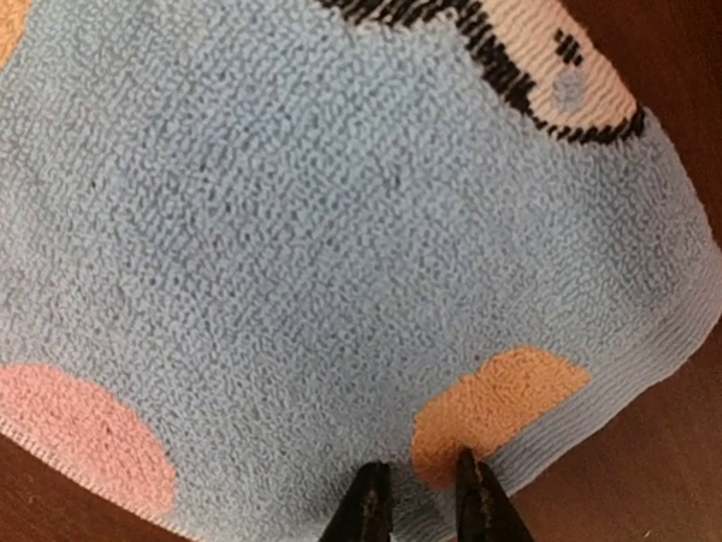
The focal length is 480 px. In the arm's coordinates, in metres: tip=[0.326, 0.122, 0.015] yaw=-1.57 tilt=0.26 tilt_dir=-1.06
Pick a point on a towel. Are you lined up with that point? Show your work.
Towel: at (317, 203)
Spot straight below the gripper: (425, 484)
Offset right in the image ≈ -0.015 m
Offset up in the image ≈ 0.064 m
Image right, in the arm's axes = (cos(yaw), sin(yaw)) = (cos(-1.57), sin(-1.57)) = (0.001, -1.000)
Image up, in the arm's axes = (-sin(yaw), cos(yaw)) = (1.000, 0.001)
Move = offset right × image right + offset up × image up = -0.015 × (0.001, -1.000) + 0.064 × (1.000, 0.001) = (0.064, 0.015) m
Goal = tip + move = (0.326, 0.122) + (0.064, 0.015) = (0.390, 0.137) m
Length of the move = √(0.064² + 0.015²) = 0.066 m
Lined up (within 0.02 m)? 0.066 ≥ 0.02, so no
